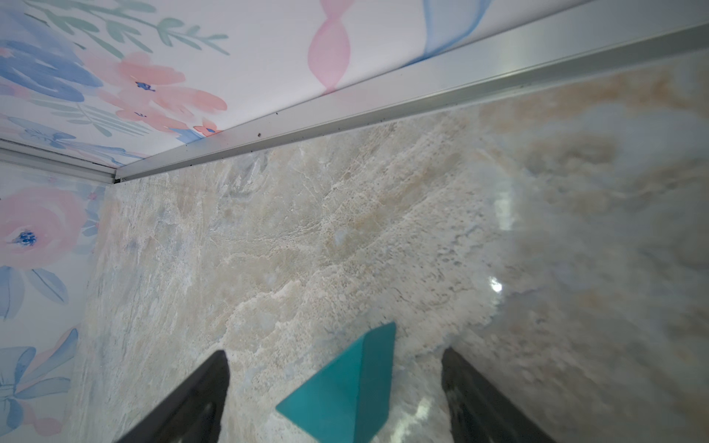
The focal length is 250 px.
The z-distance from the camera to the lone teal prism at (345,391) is 91mm.
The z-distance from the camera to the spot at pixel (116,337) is 331mm.
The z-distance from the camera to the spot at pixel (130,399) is 277mm.
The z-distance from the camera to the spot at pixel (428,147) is 117mm.
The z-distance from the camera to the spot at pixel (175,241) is 265mm.
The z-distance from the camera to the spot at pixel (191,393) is 72mm.
